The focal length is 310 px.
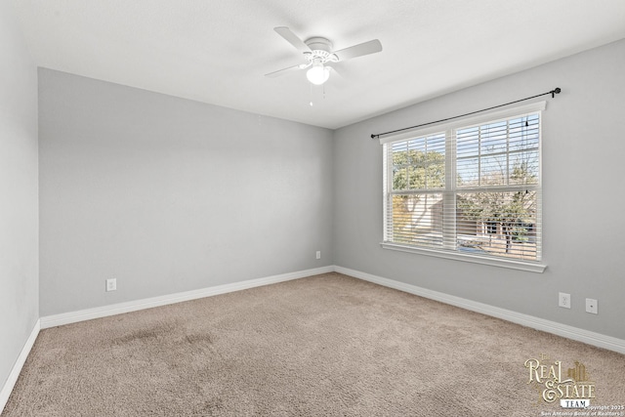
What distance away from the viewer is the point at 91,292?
10.3ft

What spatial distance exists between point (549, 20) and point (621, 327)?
2370mm

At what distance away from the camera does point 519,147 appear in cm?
301

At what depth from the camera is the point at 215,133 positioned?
12.9ft

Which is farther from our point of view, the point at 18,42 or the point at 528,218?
the point at 528,218

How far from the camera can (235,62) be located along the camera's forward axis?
2779mm

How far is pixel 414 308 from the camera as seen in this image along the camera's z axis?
3410 millimetres

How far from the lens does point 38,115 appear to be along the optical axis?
288 cm

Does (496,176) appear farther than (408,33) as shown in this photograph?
Yes

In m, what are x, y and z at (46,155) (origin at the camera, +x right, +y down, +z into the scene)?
(-2.50, -0.50, 2.91)

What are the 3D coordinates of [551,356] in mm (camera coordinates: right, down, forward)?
(1788, 1112, 2314)

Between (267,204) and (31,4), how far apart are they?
2973 millimetres

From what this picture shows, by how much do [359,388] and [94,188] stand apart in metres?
3.08

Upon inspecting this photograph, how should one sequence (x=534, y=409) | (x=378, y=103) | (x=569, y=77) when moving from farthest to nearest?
(x=378, y=103), (x=569, y=77), (x=534, y=409)

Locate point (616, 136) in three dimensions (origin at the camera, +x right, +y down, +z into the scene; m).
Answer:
(2.38, -0.56, 2.42)

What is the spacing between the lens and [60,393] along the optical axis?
189cm

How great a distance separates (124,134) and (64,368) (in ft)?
7.38

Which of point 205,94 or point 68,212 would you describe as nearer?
point 68,212

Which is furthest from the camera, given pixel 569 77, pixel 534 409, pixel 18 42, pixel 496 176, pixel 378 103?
pixel 378 103

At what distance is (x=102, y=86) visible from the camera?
10.4 feet

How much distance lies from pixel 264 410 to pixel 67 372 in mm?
1462

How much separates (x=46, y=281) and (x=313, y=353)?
103 inches

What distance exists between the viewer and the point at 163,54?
8.65ft
